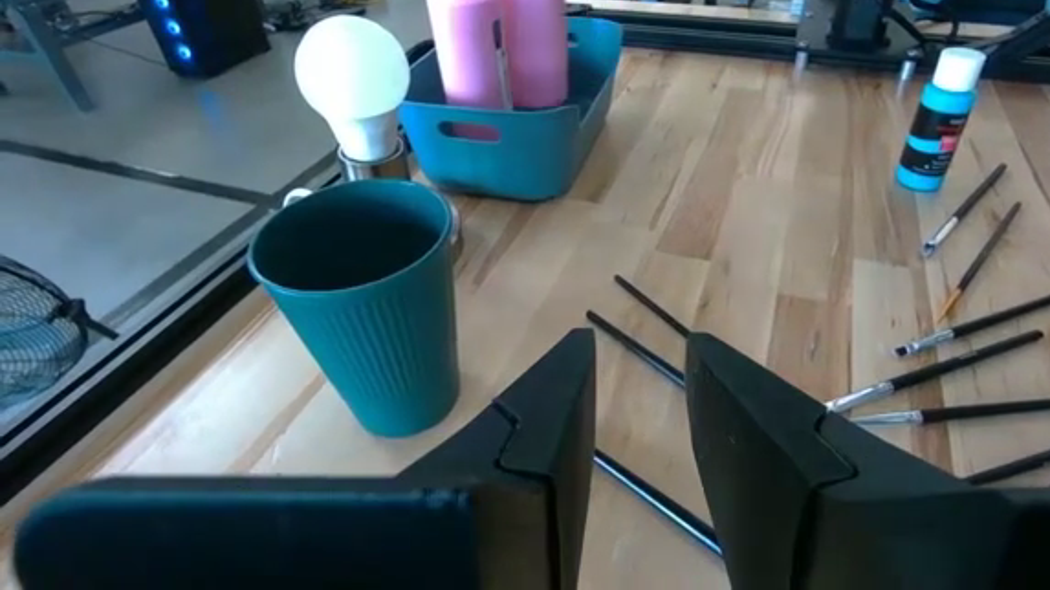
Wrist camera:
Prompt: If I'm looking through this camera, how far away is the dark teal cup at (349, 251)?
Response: approx. 28.3 centimetres

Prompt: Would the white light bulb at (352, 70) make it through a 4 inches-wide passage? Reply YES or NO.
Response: YES

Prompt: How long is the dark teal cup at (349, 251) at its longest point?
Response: approx. 11.3 centimetres

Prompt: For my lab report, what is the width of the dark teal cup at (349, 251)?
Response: approx. 7.1 centimetres

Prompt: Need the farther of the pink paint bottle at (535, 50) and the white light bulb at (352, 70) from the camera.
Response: the pink paint bottle

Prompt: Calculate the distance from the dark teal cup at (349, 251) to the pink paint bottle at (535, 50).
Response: approx. 20.6 centimetres

